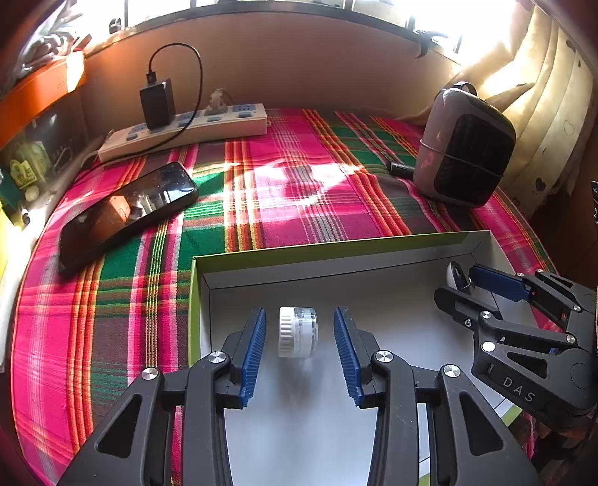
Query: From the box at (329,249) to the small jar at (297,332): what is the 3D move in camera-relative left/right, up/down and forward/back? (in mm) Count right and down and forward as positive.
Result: [-18, 40, -28]
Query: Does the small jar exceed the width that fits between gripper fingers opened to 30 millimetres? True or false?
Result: False
